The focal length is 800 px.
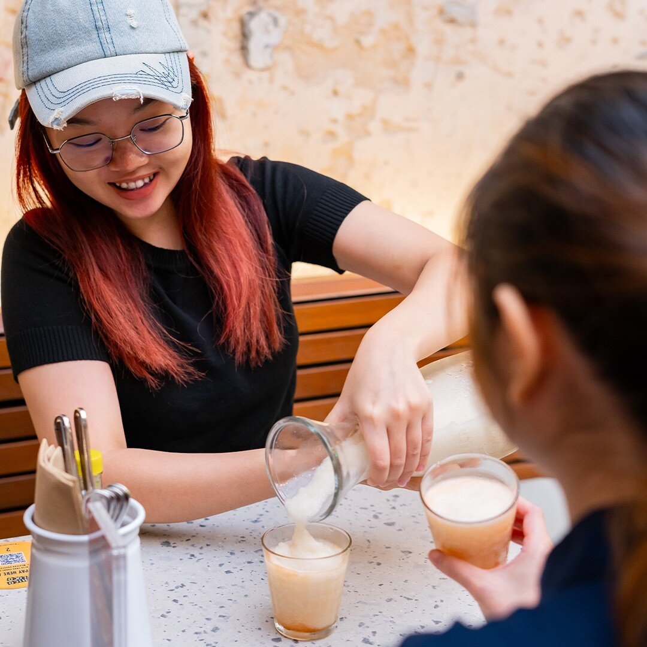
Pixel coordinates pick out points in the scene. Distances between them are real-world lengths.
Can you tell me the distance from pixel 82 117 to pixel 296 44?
1.52m

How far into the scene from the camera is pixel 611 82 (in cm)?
56

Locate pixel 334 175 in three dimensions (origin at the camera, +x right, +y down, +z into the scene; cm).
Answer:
(4, -51, 276)

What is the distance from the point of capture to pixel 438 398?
3.46 ft

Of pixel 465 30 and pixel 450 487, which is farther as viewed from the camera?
pixel 465 30

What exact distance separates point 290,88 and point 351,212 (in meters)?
1.20

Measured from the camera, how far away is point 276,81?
8.58ft

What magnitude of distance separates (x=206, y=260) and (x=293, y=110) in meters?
1.32

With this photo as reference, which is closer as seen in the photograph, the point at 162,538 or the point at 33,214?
the point at 162,538

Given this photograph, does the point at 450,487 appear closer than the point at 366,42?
Yes

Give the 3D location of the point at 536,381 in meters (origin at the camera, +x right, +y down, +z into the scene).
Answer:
(0.15, 0.04, 0.56)

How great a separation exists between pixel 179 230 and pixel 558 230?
3.57ft

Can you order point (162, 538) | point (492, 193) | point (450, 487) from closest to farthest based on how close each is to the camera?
1. point (492, 193)
2. point (450, 487)
3. point (162, 538)

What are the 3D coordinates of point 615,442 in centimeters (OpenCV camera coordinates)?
(20, 8, 54)

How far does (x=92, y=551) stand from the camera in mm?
753

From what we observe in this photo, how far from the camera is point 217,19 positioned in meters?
2.51

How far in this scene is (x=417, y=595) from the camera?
102 centimetres

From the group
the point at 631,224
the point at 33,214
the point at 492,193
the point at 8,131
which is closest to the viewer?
the point at 631,224

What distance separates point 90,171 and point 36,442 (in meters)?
1.09

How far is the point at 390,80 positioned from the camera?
275 cm

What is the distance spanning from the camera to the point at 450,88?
2840 mm

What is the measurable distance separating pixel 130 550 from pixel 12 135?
1921mm

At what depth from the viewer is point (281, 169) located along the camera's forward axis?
1.63 m
